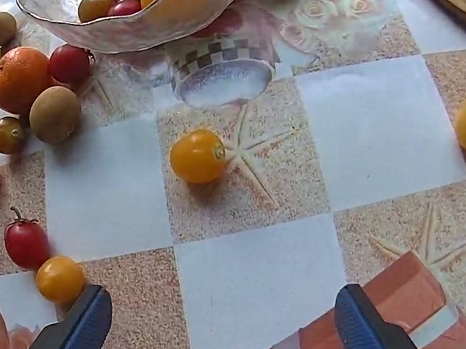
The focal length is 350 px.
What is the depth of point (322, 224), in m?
0.134
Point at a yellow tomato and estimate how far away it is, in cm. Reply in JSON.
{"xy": [197, 155], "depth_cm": 13.2}
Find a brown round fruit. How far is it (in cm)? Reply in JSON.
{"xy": [54, 114], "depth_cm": 14.8}
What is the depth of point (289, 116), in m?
0.146
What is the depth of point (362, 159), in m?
0.135
